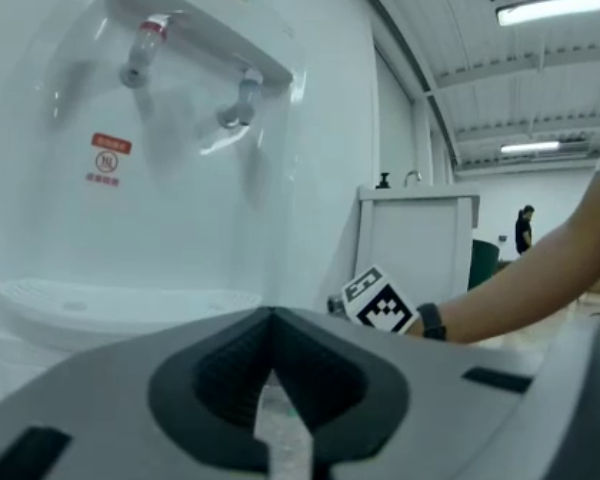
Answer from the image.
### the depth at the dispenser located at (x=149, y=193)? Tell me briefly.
About 16.4 centimetres from the camera.

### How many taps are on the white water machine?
There are two taps on the water machine.

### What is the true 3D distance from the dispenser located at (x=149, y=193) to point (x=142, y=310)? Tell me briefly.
Roughly 10.2 centimetres in a straight line.

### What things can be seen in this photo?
A white water dispenser, a gripper, an arm with a black wristband, a cube with black-and-white markers, a white cabinet with a faucet, a green bin-like object, ceiling lights and a person in the background.

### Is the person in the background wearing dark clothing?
Yes, a dark top.

